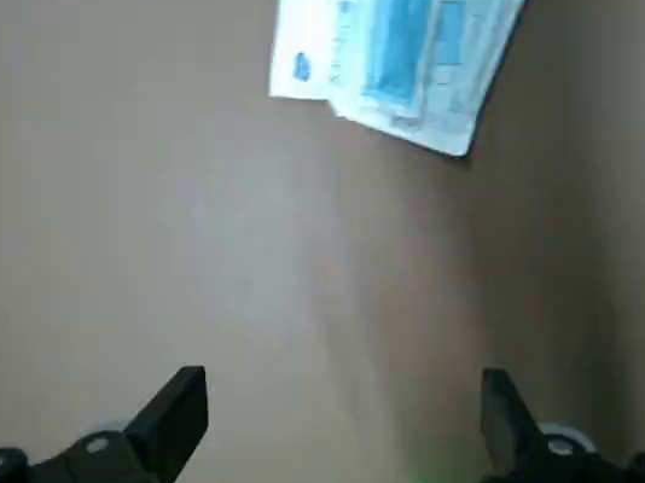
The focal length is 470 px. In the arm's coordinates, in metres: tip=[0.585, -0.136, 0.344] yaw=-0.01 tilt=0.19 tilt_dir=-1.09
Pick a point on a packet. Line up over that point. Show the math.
Packet: at (400, 35)
Going straight down, the gripper lands at: (338, 176)
Error right in the picture: about 0.061 m
Error up in the picture: about 0.136 m
Picture right, in the arm's axes = (cos(yaw), sin(yaw)) = (cos(-0.01), sin(-0.01)) = (1.000, -0.010)
Picture up, in the arm's axes = (-sin(yaw), cos(yaw)) = (0.010, 1.000)
Move = error right * picture right + error up * picture up = 0.061 * (1.000, -0.010) + 0.136 * (0.010, 1.000) = (0.062, 0.135) m
Goal = tip + move = (0.585, -0.136) + (0.062, 0.135) = (0.647, -0.001) m
Length of the move = sqrt(0.062^2 + 0.135^2) = 0.149 m
Lined up before the move (within 0.02 m)? 0.149 >= 0.02, so no
